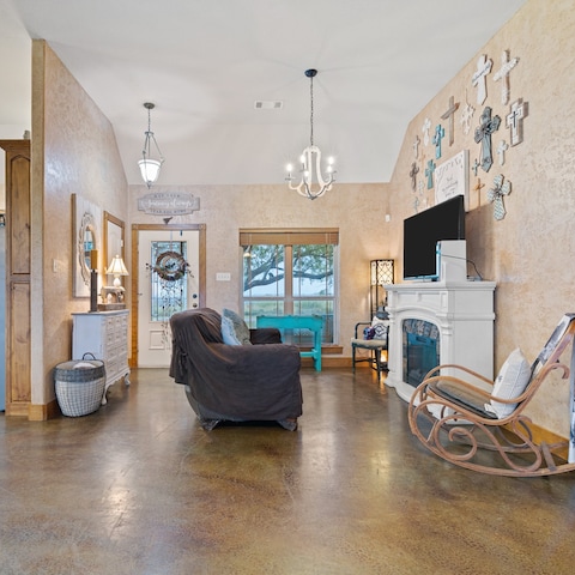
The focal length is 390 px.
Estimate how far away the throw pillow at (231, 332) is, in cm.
342.7
